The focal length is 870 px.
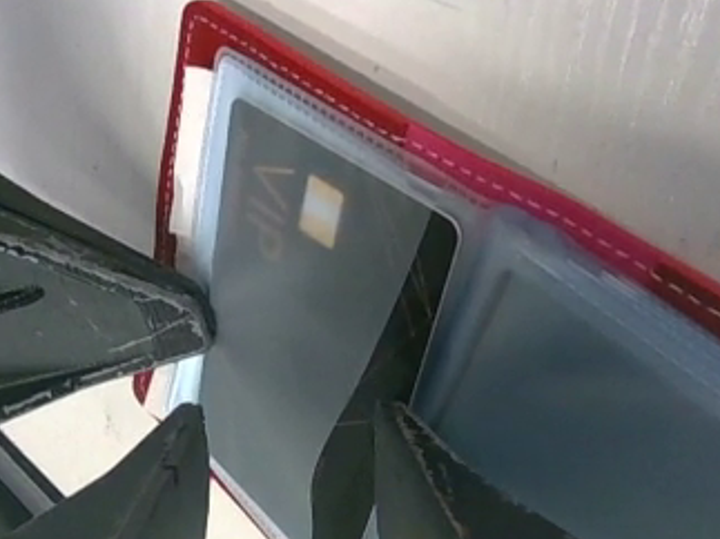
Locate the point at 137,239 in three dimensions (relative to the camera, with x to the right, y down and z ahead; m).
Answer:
(-0.055, -0.007, 0.211)

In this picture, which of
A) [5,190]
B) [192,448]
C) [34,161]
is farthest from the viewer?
[34,161]

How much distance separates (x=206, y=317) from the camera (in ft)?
0.621

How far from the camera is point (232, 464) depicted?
0.654ft

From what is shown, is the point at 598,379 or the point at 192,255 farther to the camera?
the point at 192,255

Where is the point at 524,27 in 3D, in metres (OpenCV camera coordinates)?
(0.024, -0.035, 0.131)

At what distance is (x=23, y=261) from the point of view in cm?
17.1

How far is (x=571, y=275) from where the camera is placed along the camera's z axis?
5.22 inches

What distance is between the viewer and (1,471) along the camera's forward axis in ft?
0.983

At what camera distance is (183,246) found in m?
0.195

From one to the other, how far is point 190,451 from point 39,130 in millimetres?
141

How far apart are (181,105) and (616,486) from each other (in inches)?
4.51

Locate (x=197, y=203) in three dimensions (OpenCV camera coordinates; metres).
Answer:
(-0.036, -0.014, 0.188)

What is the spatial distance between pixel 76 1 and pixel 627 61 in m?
0.139

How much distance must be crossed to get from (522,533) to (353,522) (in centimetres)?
9.0

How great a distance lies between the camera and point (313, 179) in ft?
0.533

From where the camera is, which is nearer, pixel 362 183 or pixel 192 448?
pixel 192 448

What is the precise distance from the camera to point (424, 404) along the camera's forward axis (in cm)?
15.6

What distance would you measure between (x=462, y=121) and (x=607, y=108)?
25 mm

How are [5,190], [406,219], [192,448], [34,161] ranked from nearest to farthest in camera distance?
[192,448] < [406,219] < [5,190] < [34,161]

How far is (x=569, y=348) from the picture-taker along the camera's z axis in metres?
0.135

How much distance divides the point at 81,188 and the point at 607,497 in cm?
15.3

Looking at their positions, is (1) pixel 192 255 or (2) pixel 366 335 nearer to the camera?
(2) pixel 366 335
